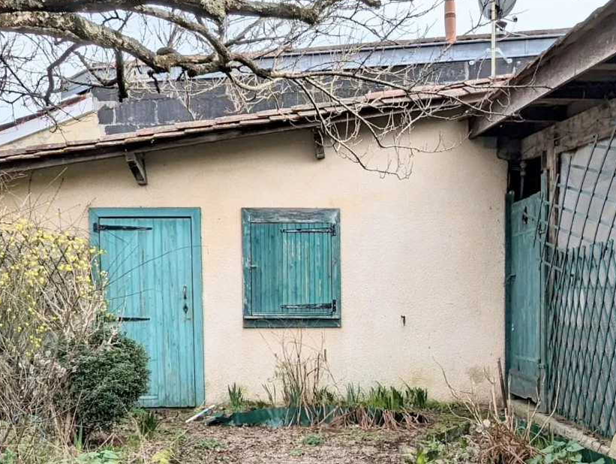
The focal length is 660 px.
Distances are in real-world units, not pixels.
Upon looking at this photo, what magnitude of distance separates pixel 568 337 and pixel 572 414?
56 centimetres

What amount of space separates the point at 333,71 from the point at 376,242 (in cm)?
250

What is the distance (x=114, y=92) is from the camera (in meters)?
8.16

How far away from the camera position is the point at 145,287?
20.2 feet

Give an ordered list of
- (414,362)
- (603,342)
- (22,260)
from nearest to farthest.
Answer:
1. (603,342)
2. (22,260)
3. (414,362)

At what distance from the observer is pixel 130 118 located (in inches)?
322

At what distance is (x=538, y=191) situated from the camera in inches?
225

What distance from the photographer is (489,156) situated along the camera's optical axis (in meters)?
6.31

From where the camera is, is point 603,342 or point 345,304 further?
point 345,304

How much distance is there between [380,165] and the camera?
6291 millimetres

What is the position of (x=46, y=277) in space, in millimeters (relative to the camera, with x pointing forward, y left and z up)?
(4980, 1916, -368)

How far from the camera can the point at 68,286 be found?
5.00 meters

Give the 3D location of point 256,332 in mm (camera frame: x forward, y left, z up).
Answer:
(6188, 474, -974)

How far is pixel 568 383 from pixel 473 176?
2316 mm

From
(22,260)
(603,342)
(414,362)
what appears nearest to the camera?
(603,342)

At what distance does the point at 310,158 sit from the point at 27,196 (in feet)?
8.44

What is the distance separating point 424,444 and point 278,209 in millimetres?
2634

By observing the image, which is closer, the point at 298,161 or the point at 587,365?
the point at 587,365

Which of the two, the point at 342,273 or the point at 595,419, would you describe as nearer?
the point at 595,419

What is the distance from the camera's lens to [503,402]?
5497 mm

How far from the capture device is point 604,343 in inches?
165

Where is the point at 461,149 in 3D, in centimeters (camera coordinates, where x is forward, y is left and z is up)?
(629, -145, 73)

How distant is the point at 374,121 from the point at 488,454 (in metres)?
3.17
